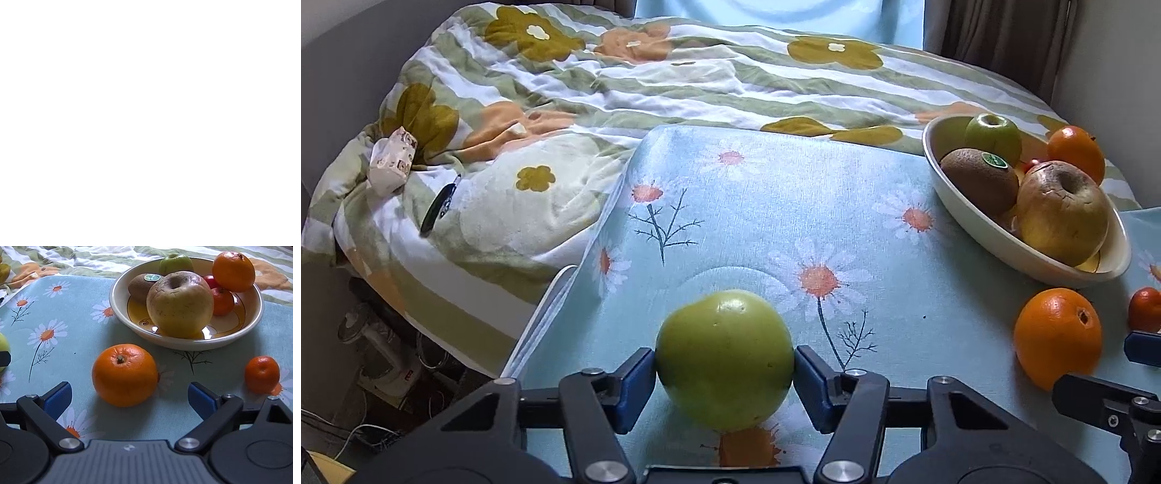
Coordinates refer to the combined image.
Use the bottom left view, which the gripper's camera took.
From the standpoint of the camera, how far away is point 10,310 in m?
0.296

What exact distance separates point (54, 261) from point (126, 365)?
993 mm

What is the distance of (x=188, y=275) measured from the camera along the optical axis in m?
0.190

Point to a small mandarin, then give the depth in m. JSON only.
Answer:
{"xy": [262, 374], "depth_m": 0.164}

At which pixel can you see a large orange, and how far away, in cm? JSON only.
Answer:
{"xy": [125, 374], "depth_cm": 16.0}

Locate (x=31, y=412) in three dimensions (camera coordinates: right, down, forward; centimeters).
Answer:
(-4.7, 2.1, 7.3)

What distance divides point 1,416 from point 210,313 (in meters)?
0.191

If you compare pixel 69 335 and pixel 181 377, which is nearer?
pixel 181 377

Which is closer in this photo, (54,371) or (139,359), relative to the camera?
(139,359)

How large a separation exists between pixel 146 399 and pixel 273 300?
1.957ft

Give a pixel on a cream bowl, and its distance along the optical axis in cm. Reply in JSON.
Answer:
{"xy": [253, 321], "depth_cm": 19.4}

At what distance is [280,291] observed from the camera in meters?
0.570

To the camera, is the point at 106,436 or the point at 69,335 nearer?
the point at 106,436

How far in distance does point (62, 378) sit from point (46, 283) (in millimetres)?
251

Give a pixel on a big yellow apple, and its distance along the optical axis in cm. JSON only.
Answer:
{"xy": [180, 304], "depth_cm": 18.0}

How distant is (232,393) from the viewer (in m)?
0.185

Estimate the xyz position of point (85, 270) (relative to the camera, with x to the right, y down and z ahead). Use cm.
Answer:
(-26.1, -39.9, 77.3)

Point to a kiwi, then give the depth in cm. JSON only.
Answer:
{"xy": [142, 285], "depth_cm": 24.4}

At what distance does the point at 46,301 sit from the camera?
0.309 meters

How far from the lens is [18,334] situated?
0.859ft

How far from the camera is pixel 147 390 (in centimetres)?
17.0

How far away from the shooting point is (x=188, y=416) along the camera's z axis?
0.176 metres
